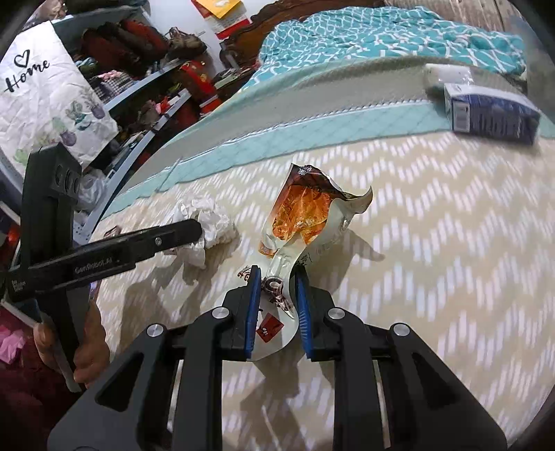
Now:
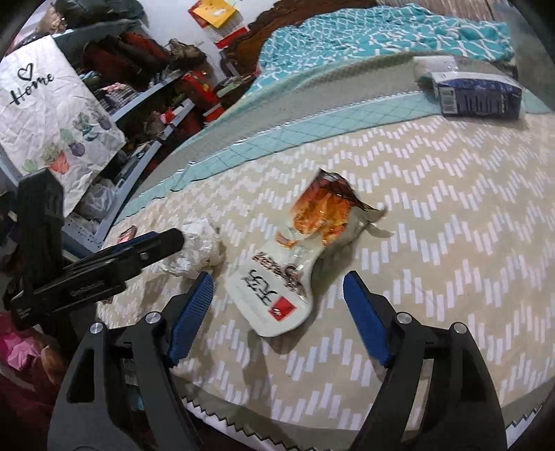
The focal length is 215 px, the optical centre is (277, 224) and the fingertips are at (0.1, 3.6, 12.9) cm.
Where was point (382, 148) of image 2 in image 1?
[384, 167]
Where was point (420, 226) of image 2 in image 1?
[419, 268]
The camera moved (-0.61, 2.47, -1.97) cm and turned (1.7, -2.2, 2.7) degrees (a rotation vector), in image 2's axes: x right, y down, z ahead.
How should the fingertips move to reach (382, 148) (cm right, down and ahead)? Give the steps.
Match in image 1: (384, 167)
Lens distortion: too large to triangulate
Estimated depth ≈ 18.2 cm
Right of the camera ≈ 10.3 cm
Down from the camera ≈ -7.4 cm
Offset = (right, down, depth) - fingertips = (10.3, -7.4, 18.2) - (0.1, 3.6, 12.9) = (10.2, -11.0, 5.3) cm
Would the fingertips close on that exact spot? no
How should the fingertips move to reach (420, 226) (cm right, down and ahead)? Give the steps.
Match in image 1: (419, 268)
Lens distortion: too large to triangulate
Estimated depth ≈ 12.2 cm
Right of the camera ≈ 9.7 cm
Down from the camera ≈ 0.1 cm
Offset = (right, down, depth) - fingertips = (9.7, 0.1, 12.2) - (0.1, 3.6, 12.9) = (9.6, -3.5, -0.7) cm
Would the fingertips close on that exact spot? no
